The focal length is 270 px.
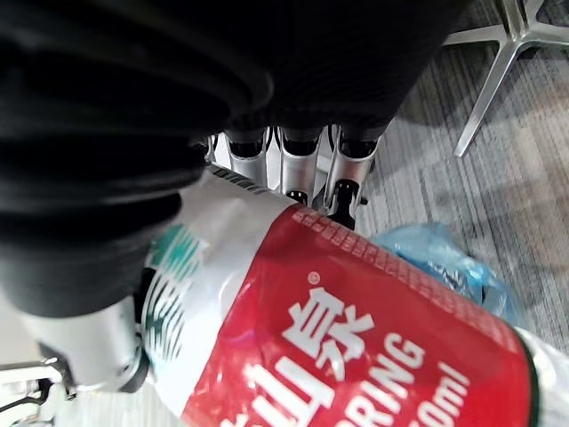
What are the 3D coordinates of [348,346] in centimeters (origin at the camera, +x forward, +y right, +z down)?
(6.6, 1.7, 3.0)

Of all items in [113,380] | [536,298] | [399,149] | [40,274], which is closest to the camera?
[40,274]

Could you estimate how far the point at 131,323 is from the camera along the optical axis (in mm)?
71

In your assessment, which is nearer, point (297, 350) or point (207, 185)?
point (297, 350)

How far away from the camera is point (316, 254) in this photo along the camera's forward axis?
78 mm

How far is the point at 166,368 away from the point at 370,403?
2.13 inches

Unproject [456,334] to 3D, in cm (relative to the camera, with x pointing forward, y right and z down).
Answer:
(6.9, 4.6, 2.9)

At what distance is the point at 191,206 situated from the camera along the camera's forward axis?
0.278ft

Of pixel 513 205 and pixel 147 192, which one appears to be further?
pixel 513 205

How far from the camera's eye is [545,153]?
0.474 m

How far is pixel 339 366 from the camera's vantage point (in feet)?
0.209

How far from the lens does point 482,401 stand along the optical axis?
0.061 meters

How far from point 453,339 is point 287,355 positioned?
0.140ft

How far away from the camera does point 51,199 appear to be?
0.043 metres

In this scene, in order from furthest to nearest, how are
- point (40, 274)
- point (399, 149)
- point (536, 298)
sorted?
point (399, 149)
point (536, 298)
point (40, 274)

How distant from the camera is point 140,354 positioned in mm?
78

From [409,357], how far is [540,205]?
602 mm

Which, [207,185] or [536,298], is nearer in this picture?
[207,185]

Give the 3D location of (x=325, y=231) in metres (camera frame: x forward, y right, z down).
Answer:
(0.084, 0.015, 0.003)

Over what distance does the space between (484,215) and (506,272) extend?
0.115 metres

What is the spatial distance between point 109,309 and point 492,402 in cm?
9.2

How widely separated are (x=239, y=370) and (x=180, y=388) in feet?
0.066

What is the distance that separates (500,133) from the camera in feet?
1.734
